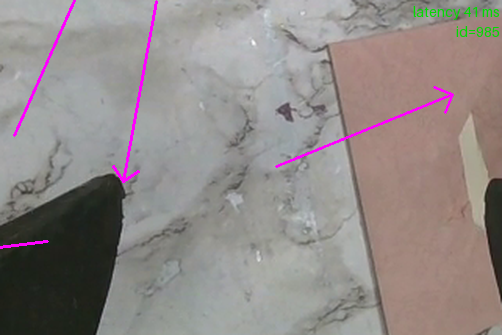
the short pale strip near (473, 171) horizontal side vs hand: Right
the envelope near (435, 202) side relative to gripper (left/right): Right
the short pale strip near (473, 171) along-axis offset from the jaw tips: 104mm
